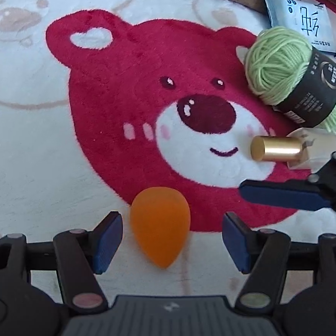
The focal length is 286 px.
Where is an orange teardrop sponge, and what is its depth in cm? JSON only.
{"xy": [158, 228], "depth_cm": 17.6}
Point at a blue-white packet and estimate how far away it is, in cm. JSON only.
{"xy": [306, 18], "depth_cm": 31.3}
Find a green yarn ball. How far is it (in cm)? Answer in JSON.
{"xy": [293, 81], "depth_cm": 22.4}
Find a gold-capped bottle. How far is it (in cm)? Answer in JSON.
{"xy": [293, 148], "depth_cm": 24.2}
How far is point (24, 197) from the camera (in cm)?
17.6
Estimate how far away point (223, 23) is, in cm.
29.1
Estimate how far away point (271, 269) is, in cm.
7.3
